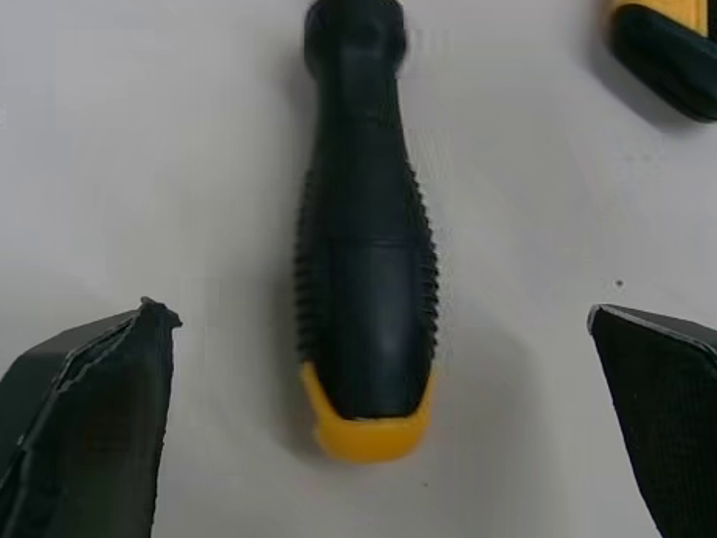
Estimate depth: the surface at <404, 191>. Answer: 11.9cm.
How far is the surface at <95, 327> from me, looking through this camera? Answer: 7.8cm.
How far is the surface at <335, 312> to the surface at <512, 414>? Answer: 4.4cm.
